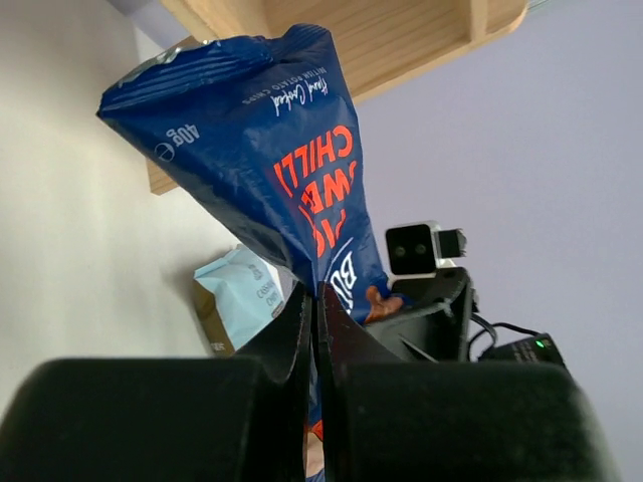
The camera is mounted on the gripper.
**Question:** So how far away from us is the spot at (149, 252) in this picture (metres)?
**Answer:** Around 0.464 m

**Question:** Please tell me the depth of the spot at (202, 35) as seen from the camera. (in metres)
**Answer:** Around 0.300 m

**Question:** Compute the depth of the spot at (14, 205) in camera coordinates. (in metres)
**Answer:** Around 0.331 m

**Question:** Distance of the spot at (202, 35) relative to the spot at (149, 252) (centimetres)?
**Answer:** Around 26.3 cm

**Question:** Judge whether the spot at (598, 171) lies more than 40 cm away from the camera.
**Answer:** Yes

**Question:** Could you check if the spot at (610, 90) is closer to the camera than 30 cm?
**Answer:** No

